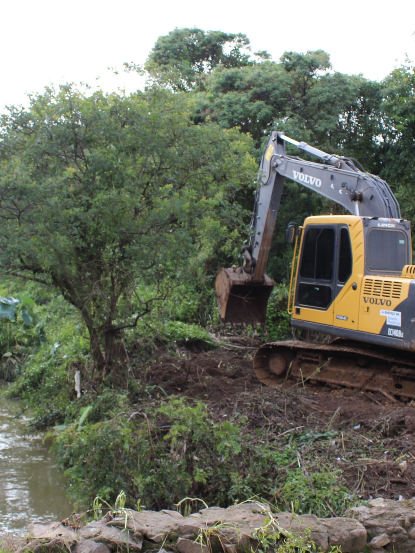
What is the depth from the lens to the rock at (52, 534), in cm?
325.8
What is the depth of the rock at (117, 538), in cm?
319.1
